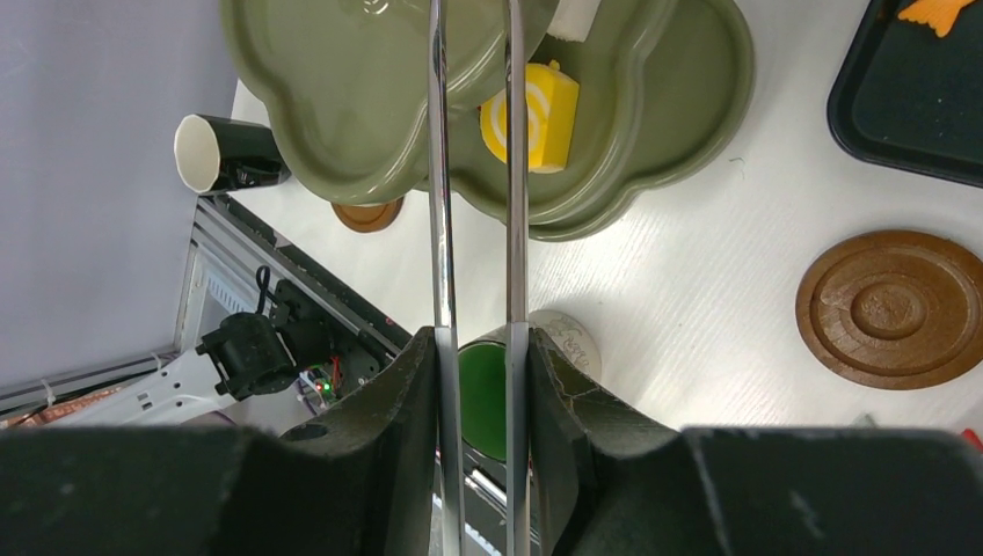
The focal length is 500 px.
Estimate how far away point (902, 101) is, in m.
0.32
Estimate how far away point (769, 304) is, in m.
0.38
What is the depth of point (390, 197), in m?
0.23
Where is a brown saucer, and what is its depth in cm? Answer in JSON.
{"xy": [889, 304], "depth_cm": 33.6}
